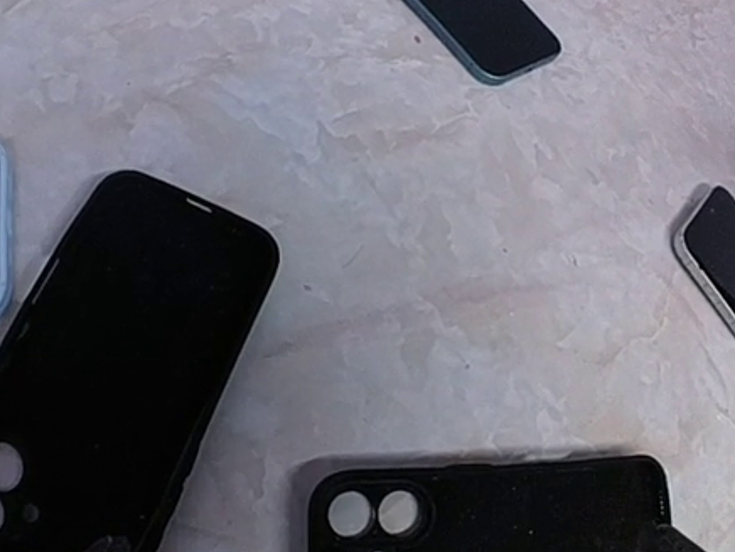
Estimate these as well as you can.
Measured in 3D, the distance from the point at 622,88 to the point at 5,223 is 336 millimeters.
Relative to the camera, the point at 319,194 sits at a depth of 241 millimeters.
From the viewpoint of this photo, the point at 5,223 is 193 millimeters away.
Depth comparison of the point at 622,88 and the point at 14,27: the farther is the point at 622,88.
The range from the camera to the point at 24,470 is 168 millimeters.
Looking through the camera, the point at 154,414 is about 186 millimeters away.
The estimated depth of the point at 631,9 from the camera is 376 millimeters.
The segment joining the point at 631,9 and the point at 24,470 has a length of 451 millimeters.
